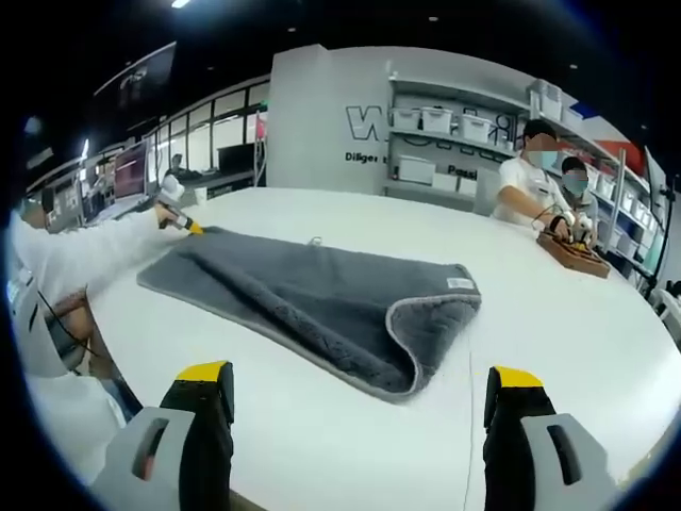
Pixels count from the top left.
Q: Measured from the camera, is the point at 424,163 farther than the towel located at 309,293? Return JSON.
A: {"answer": true}
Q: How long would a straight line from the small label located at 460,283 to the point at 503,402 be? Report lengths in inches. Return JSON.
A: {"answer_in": 13.6}
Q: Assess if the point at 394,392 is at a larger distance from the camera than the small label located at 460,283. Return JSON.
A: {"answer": false}
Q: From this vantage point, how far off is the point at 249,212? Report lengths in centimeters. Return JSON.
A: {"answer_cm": 78.9}
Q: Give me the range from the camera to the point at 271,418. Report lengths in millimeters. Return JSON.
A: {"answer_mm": 172}
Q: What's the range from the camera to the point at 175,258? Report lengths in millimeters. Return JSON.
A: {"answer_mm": 419}
